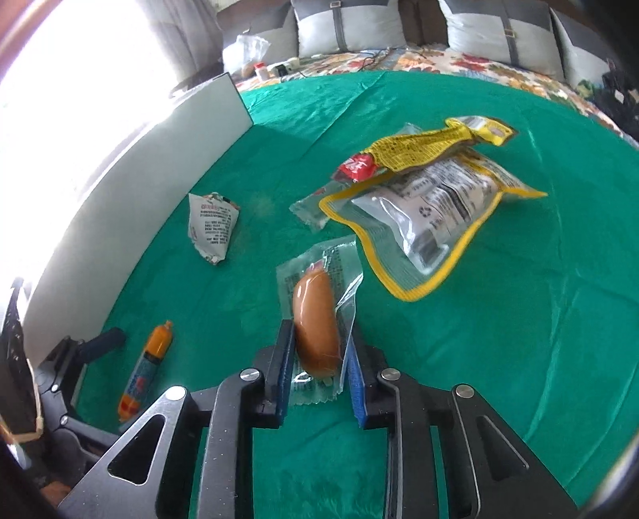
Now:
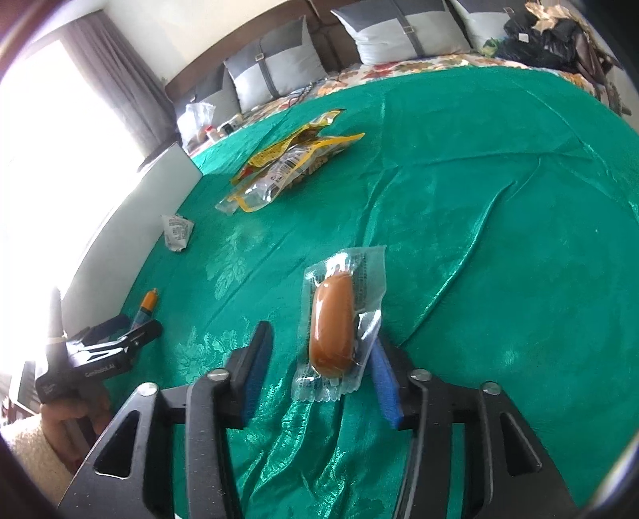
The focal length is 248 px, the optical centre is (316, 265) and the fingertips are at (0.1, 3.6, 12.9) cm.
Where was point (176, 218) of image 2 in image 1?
[213, 203]
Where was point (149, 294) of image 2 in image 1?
[160, 331]
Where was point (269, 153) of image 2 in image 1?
[406, 149]
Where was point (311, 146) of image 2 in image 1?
[485, 180]
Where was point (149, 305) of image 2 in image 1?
[158, 349]
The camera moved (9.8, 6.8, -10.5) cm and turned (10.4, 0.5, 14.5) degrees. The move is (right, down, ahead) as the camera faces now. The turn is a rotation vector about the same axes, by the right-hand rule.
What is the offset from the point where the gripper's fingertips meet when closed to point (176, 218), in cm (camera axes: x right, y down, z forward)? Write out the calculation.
In image 1: (213, 203)
Lens distortion: too large to triangulate
Estimated depth: about 28.9 cm
Right of the camera: about -18.6 cm
Down from the camera: about -6.3 cm
From the fingertips = (right, down, depth) - fingertips = (-18.6, -6.3, 28.9) - (0.1, 3.6, 12.9) = (-18.7, -9.9, 16.0) cm
Would closing now pinch that exact spot? no
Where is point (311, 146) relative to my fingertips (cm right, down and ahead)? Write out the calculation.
In image 1: (485, 180)
Lens distortion: too large to triangulate
Estimated depth: about 24.4 cm
Right of the camera: about -0.5 cm
Down from the camera: about -12.7 cm
From the fingertips = (right, down, depth) - fingertips = (-0.5, -12.7, 24.4) - (0.1, 3.6, 12.9) = (-0.6, -16.3, 11.5) cm
Would closing now pinch that exact spot? no
